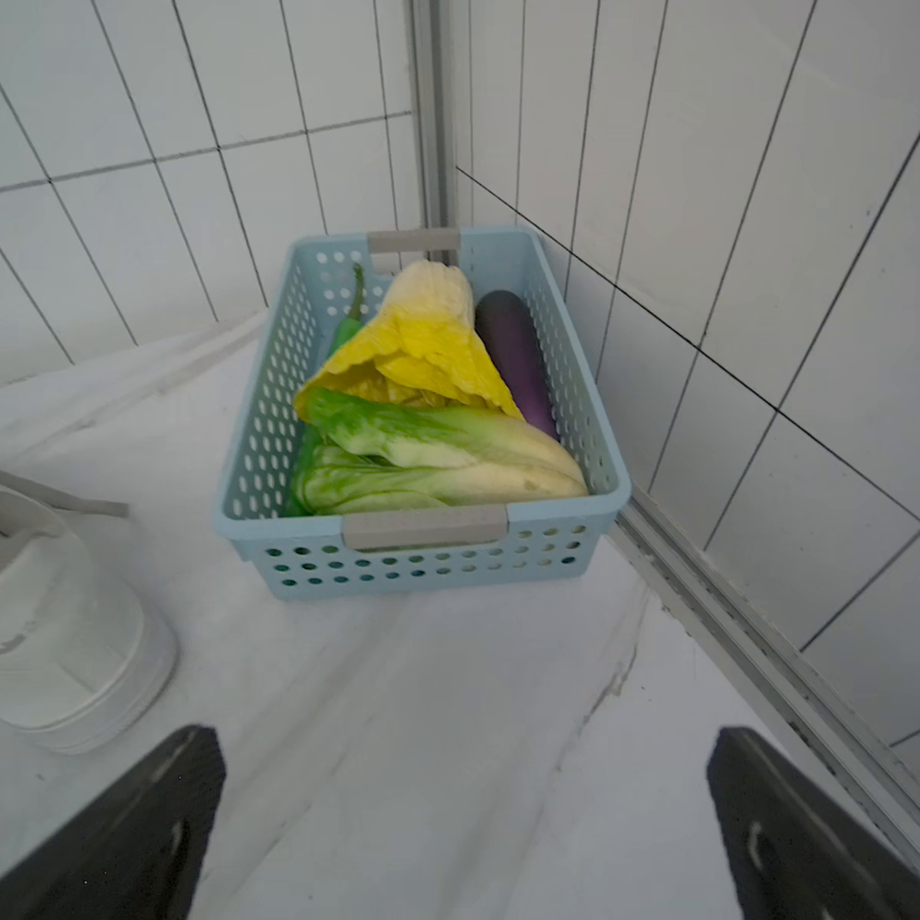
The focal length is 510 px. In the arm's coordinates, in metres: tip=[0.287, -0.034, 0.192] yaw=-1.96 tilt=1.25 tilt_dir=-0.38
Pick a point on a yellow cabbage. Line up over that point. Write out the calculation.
Yellow cabbage: pixel (426, 343)
Going straight down, the gripper lands at: (476, 901)
Error right in the picture ≈ -0.028 m
Error up in the picture ≈ 0.242 m
Picture right, in the arm's axes = (cos(yaw), sin(yaw)) = (cos(-1.96), sin(-1.96)) = (-0.379, -0.925)
Picture up, in the arm's axes = (-sin(yaw), cos(yaw)) = (0.925, -0.379)
Move = error right × picture right + error up × picture up = -0.028 × (-0.379, -0.925) + 0.242 × (0.925, -0.379) = (0.234, -0.066) m
Goal = tip + move = (0.287, -0.034) + (0.234, -0.066) = (0.521, -0.100) m
Distance to move = √(0.234² + (-0.066)²) = 0.243 m
Already lined up (within 0.02 m)? 0.243 ≥ 0.02, so no
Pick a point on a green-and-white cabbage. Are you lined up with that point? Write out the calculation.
Green-and-white cabbage: pixel (451, 463)
Going straight down, the gripper lands at: (476, 901)
Error right in the picture ≈ -0.011 m
Error up in the picture ≈ 0.162 m
Picture right, in the arm's axes = (cos(yaw), sin(yaw)) = (cos(-1.96), sin(-1.96)) = (-0.379, -0.925)
Picture up, in the arm's axes = (-sin(yaw), cos(yaw)) = (0.925, -0.379)
Move = error right × picture right + error up × picture up = -0.011 × (-0.379, -0.925) + 0.162 × (0.925, -0.379) = (0.154, -0.051) m
Goal = tip + move = (0.287, -0.034) + (0.154, -0.051) = (0.441, -0.085) m
Distance to move = √(0.154² + (-0.051)²) = 0.162 m
Lined up (within 0.02 m)? 0.162 ≥ 0.02, so no
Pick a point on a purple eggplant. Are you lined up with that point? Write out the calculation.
Purple eggplant: pixel (514, 351)
Going straight down, the gripper lands at: (476, 901)
Error right in the picture ≈ 0.033 m
Error up in the picture ≈ 0.307 m
Picture right, in the arm's axes = (cos(yaw), sin(yaw)) = (cos(-1.96), sin(-1.96)) = (-0.379, -0.925)
Picture up, in the arm's axes = (-sin(yaw), cos(yaw)) = (0.925, -0.379)
Move = error right × picture right + error up × picture up = 0.033 × (-0.379, -0.925) + 0.307 × (0.925, -0.379) = (0.271, -0.147) m
Goal = tip + move = (0.287, -0.034) + (0.271, -0.147) = (0.558, -0.181) m
Distance to move = √(0.271² + (-0.147)²) = 0.308 m
Lined up (within 0.02 m)? 0.308 ≥ 0.02, so no
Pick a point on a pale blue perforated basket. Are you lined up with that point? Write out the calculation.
Pale blue perforated basket: pixel (426, 562)
Going straight down, the gripper lands at: (476, 901)
Error right in the picture ≈ -0.026 m
Error up in the picture ≈ 0.132 m
Picture right, in the arm's axes = (cos(yaw), sin(yaw)) = (cos(-1.96), sin(-1.96)) = (-0.379, -0.925)
Picture up, in the arm's axes = (-sin(yaw), cos(yaw)) = (0.925, -0.379)
Move = error right × picture right + error up × picture up = -0.026 × (-0.379, -0.925) + 0.132 × (0.925, -0.379) = (0.132, -0.026) m
Goal = tip + move = (0.287, -0.034) + (0.132, -0.026) = (0.419, -0.060) m
Distance to move = √(0.132² + (-0.026)²) = 0.135 m
Lined up (within 0.02 m)? 0.135 ≥ 0.02, so no
